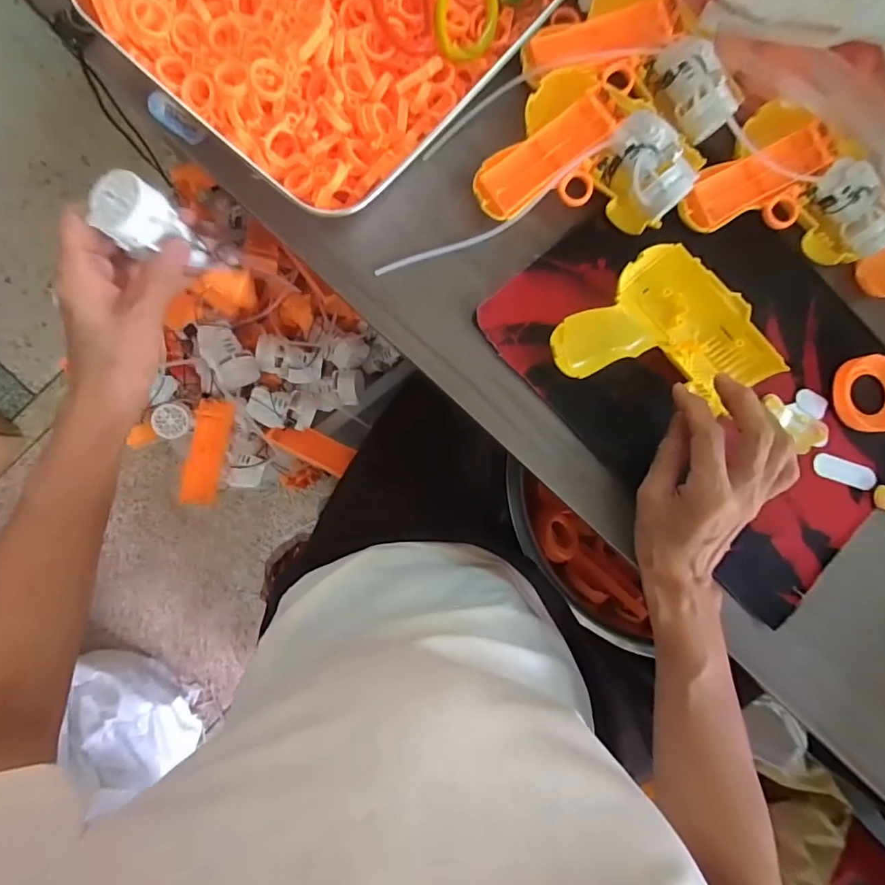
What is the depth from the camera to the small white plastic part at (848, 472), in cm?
39.2
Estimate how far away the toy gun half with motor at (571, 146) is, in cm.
36.2
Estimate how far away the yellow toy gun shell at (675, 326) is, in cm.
37.1
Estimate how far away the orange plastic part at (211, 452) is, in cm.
52.8
